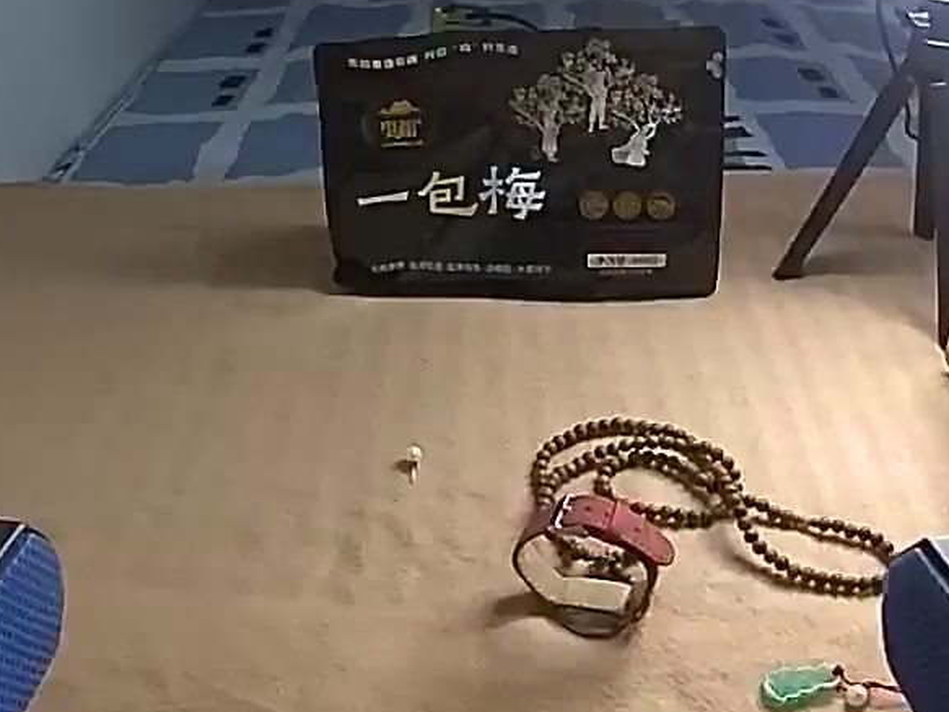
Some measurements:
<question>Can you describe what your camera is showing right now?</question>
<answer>I see a tan cloth-like surface with a black package standing at the back, a watch with a red strap, a string of brown beads, a green pendant, a tiny white item and some dark tripod-like legs, with blue gripper tips at the sides.</answer>
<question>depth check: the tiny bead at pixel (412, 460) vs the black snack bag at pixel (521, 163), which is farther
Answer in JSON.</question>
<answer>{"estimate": "black snack bag"}</answer>
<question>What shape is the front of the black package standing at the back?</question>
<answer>It is roughly rectangular.</answer>
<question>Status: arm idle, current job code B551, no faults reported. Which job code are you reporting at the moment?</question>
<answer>Job code B551.</answer>
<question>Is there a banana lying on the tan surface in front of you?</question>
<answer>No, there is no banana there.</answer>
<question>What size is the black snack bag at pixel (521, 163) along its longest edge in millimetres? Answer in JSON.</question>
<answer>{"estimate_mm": 238}</answer>
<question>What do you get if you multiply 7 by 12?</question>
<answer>84.</answer>
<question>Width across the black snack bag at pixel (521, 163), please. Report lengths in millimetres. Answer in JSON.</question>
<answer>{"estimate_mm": 161}</answer>
